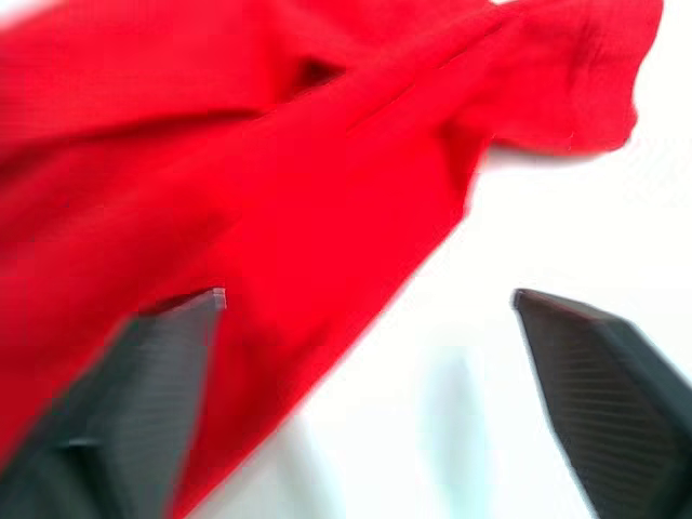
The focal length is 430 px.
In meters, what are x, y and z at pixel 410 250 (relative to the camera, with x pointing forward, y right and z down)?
(0.131, 0.020, -0.002)

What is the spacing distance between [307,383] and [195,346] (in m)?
0.036

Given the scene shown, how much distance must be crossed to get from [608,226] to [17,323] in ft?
0.570

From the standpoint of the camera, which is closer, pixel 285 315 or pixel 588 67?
pixel 285 315

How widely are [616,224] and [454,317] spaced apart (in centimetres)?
6.8

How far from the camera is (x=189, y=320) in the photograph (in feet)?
0.272

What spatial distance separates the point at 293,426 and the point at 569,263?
9.7cm

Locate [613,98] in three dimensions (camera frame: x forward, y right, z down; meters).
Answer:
(0.157, 0.101, -0.059)

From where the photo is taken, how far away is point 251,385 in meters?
0.106

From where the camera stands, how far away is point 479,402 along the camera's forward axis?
0.114 m

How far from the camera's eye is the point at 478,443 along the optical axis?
0.110 metres

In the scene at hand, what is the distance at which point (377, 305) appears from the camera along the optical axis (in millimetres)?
123

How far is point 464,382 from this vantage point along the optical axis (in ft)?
0.381

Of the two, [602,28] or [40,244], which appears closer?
[40,244]

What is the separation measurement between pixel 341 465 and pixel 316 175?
7.9cm

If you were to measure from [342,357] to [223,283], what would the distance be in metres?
0.038

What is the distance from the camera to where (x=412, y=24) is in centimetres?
15.8

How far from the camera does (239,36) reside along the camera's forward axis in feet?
0.479

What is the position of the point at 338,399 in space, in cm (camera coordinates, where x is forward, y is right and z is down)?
(11.3, -0.2, 3.8)

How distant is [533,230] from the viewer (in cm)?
13.8

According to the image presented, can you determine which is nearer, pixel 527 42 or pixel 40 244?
pixel 40 244
